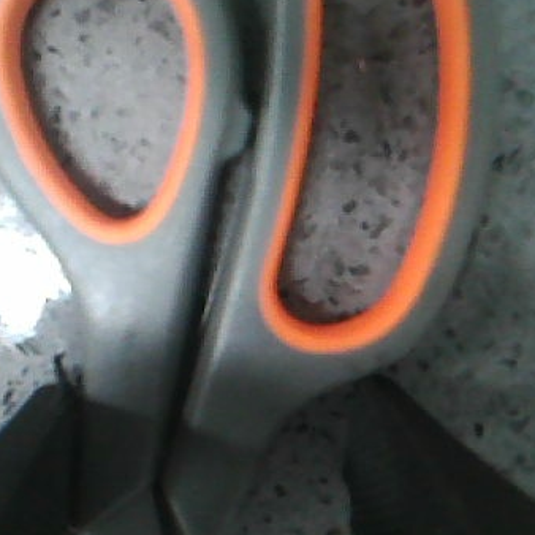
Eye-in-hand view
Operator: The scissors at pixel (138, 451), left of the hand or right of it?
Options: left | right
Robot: left
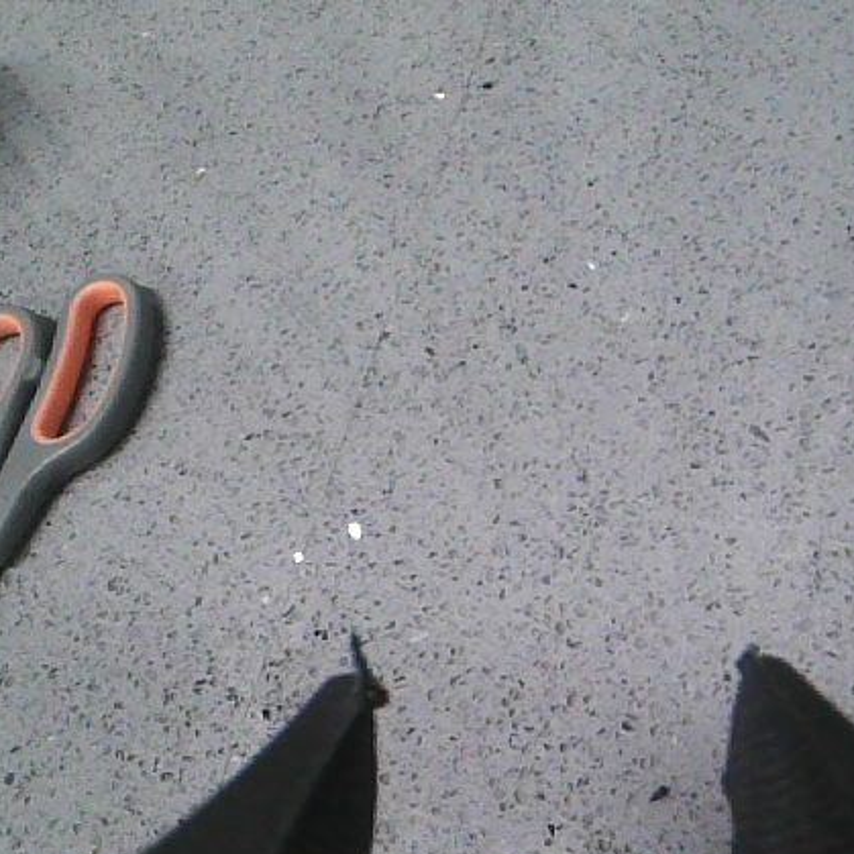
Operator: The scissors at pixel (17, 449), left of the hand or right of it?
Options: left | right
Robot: left
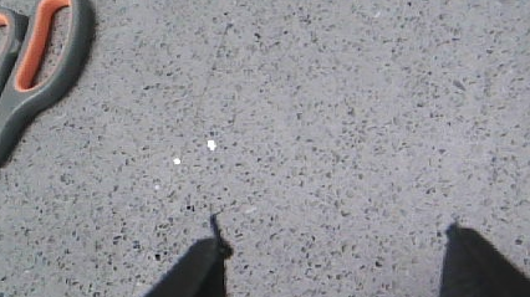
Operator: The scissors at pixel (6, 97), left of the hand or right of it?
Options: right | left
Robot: left
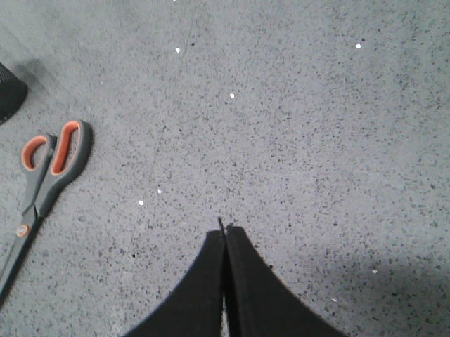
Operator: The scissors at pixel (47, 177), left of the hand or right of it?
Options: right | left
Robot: left
